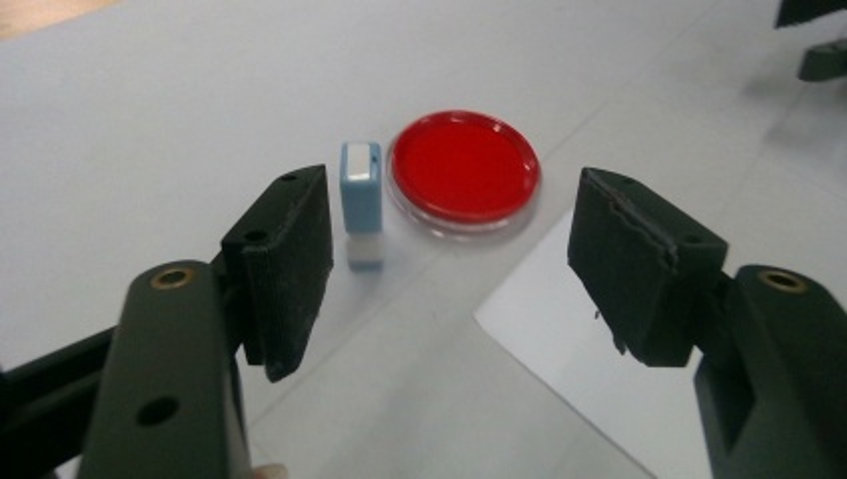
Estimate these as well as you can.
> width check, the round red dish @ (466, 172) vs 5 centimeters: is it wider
Yes.
